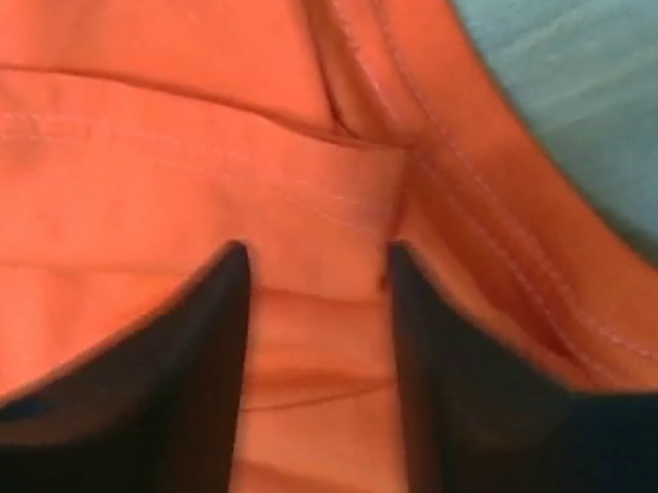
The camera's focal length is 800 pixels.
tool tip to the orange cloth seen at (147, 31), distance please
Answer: 3.7 inches
